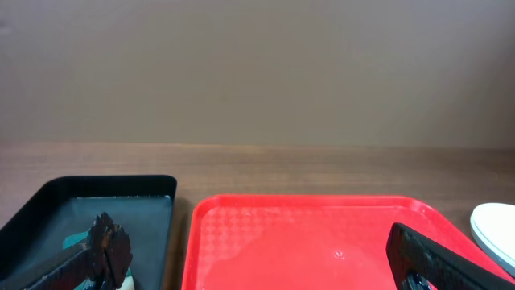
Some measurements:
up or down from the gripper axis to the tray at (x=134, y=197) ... down
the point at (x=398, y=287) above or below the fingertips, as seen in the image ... below
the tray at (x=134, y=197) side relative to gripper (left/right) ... left
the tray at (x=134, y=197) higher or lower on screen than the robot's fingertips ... higher
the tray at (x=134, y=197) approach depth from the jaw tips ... 266 mm
